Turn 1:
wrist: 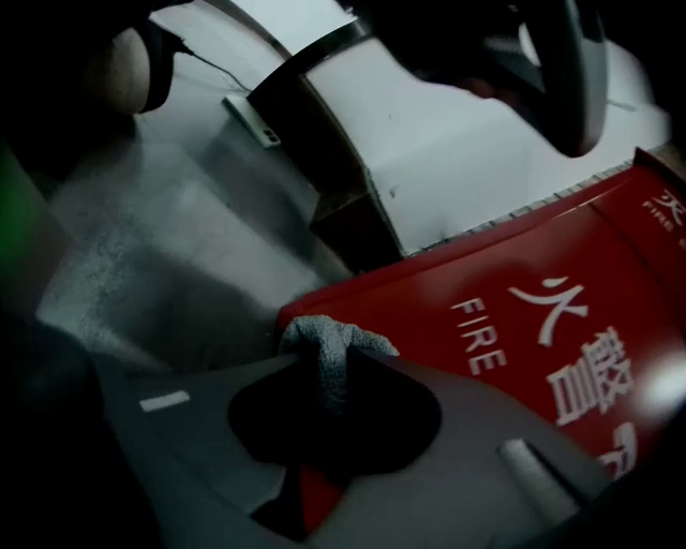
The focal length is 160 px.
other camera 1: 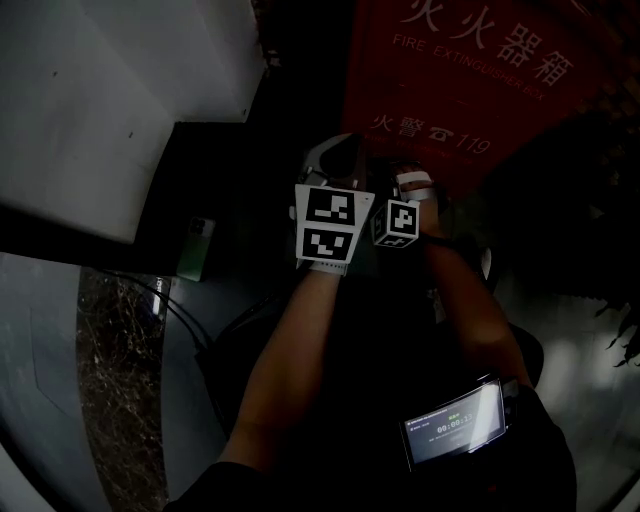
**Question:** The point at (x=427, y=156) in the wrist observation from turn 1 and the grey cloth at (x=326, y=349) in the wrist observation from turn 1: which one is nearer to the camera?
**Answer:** grey cloth at (x=326, y=349) in the wrist observation from turn 1

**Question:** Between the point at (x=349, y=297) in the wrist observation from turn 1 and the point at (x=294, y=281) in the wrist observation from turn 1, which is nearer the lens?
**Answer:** point at (x=349, y=297) in the wrist observation from turn 1

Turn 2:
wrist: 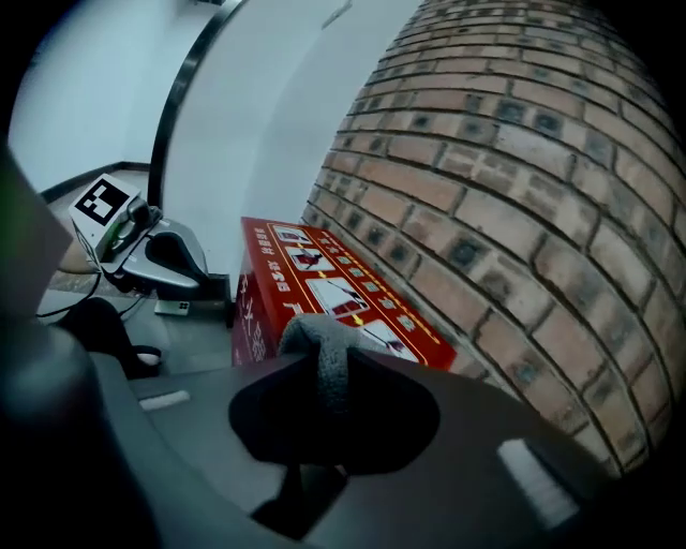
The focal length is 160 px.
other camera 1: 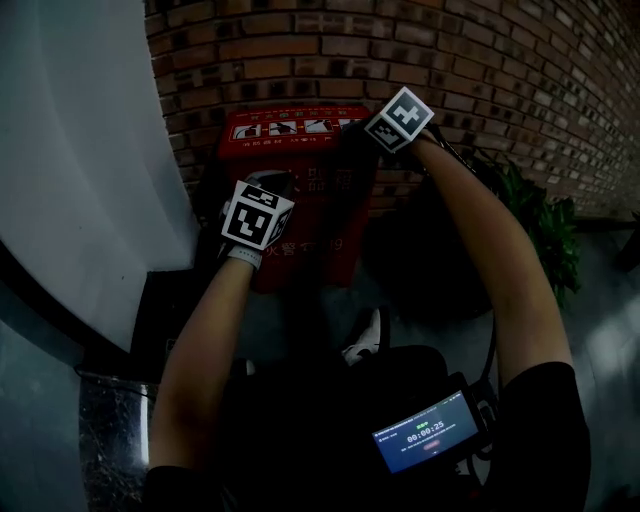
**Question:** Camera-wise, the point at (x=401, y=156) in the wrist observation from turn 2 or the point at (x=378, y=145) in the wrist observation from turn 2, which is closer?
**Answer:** point at (x=401, y=156) in the wrist observation from turn 2

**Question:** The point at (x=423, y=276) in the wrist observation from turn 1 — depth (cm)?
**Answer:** 11.8

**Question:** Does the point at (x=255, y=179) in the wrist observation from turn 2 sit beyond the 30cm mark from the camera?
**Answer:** Yep

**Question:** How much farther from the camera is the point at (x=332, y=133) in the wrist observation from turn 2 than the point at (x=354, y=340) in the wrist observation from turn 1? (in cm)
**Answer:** 31.7

